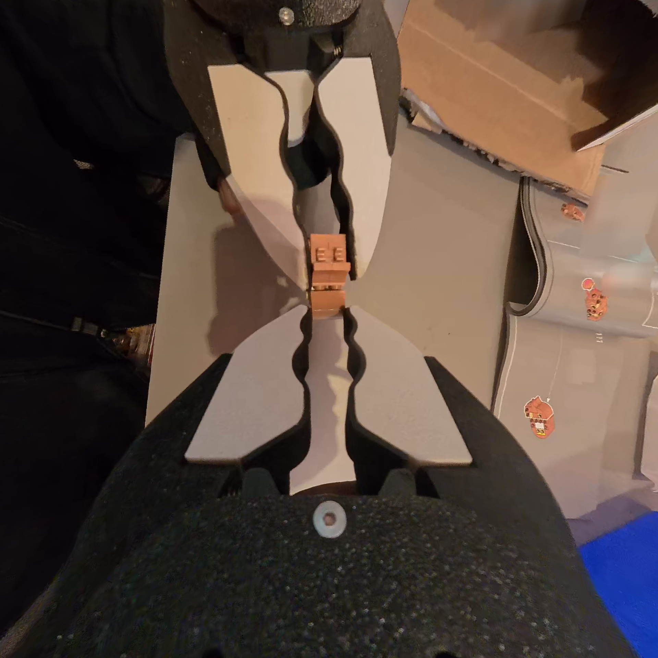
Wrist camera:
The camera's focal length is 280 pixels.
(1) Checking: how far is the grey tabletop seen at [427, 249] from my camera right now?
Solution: About 0.249 m from the camera.
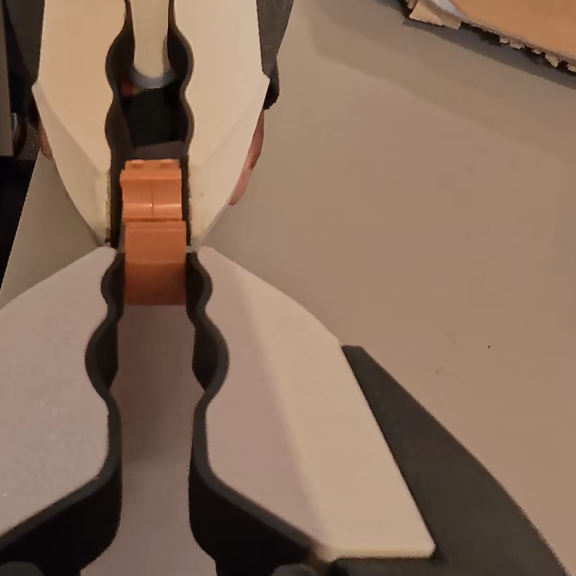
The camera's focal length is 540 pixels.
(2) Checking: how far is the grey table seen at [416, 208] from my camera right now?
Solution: About 0.307 m from the camera.
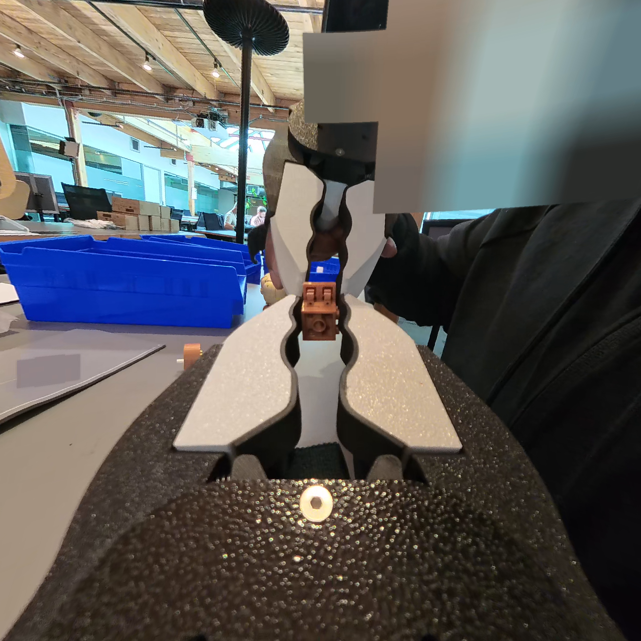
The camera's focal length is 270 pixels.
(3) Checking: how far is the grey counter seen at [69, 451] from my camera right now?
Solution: About 0.190 m from the camera.
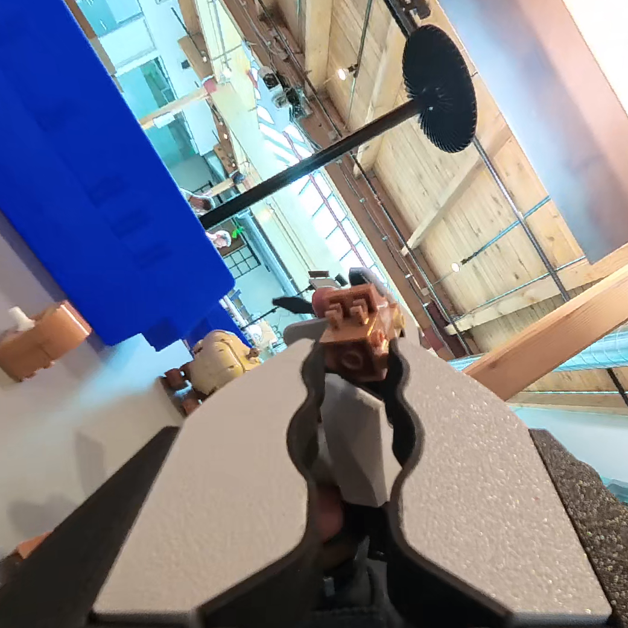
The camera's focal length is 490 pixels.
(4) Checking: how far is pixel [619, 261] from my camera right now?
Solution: About 2.883 m from the camera.
